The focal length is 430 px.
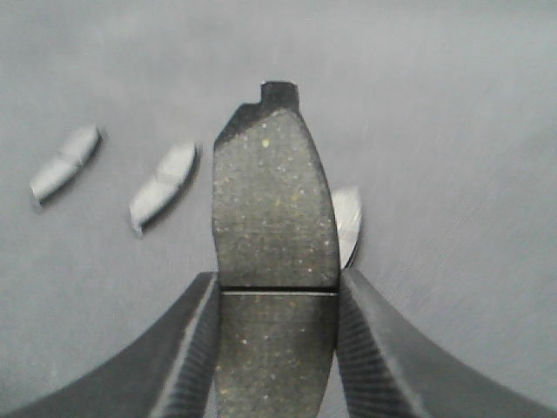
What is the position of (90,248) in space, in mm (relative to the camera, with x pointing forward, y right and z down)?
(407, -178, 51)

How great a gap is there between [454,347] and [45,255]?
14.26 inches

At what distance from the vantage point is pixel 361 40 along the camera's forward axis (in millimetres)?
543

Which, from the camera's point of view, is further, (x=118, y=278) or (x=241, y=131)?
(x=118, y=278)

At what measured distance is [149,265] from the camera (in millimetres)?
385

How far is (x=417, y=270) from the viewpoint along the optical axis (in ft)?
1.13

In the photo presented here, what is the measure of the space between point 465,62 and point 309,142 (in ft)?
1.46

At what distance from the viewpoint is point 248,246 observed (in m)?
0.12

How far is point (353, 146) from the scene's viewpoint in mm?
434

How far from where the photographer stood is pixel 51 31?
67.7 centimetres

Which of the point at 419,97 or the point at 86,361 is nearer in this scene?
the point at 86,361

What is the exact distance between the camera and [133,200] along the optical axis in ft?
1.42

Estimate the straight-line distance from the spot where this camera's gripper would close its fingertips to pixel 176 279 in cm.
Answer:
27.1

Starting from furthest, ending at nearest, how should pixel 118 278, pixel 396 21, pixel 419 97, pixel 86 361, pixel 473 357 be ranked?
1. pixel 396 21
2. pixel 419 97
3. pixel 118 278
4. pixel 86 361
5. pixel 473 357

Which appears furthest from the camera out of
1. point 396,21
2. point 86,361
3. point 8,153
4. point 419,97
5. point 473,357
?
point 396,21

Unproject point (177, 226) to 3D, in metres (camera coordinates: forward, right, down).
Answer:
(0.406, -0.096, 0.030)

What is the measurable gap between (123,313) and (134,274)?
1.41 inches

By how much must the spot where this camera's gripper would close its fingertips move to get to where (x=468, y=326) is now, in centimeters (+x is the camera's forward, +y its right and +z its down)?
(19.3, 13.5, 6.5)

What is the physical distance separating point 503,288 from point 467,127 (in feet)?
0.56

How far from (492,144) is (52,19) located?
679 millimetres

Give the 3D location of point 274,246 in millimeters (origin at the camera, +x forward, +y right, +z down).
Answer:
(116, -1, 14)

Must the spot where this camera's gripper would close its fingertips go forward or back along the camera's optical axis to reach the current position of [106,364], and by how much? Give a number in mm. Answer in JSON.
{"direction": "back", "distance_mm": 47}

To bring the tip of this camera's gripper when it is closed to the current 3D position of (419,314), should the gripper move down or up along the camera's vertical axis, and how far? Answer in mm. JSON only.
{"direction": "down", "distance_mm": 60}

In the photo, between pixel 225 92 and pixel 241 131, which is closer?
pixel 241 131

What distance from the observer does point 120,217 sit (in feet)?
1.39

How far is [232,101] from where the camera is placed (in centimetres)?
50.6

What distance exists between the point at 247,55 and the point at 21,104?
30.2cm
